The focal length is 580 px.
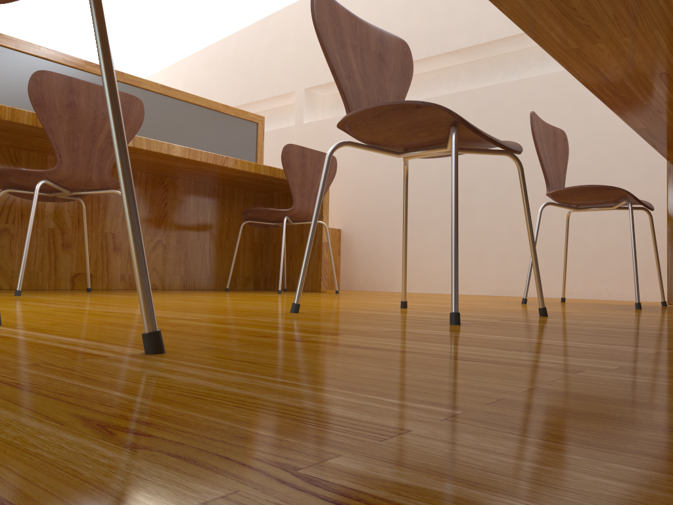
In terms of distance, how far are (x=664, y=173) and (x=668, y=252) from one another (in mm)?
717

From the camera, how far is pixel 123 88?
275 cm

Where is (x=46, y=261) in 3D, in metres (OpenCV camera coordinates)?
(-1.20, 0.04, 2.42)

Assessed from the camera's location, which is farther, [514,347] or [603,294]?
[603,294]

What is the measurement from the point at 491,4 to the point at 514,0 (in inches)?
104

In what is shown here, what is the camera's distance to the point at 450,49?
3.54 meters

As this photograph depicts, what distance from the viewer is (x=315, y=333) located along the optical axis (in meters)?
0.74

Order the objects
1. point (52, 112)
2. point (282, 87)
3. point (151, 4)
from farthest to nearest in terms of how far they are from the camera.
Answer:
point (151, 4) > point (282, 87) > point (52, 112)

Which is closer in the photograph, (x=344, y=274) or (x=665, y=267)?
(x=665, y=267)

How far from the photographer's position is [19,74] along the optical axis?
7.84ft

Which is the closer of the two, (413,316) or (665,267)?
(413,316)

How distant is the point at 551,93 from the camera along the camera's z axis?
313 centimetres

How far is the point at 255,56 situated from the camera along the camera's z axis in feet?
15.3

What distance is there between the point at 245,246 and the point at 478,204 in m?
1.36

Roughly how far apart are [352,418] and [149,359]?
248 mm

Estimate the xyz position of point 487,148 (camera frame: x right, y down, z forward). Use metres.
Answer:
(0.33, -0.23, 1.29)

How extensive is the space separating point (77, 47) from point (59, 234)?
207 inches

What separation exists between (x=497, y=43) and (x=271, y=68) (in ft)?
6.06

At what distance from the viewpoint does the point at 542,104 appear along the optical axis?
3.16m

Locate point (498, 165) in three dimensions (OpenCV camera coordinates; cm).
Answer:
(92, -49, 330)

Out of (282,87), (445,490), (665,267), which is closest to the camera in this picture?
(445,490)

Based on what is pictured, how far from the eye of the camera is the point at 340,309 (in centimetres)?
136

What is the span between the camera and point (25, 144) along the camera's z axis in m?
2.23
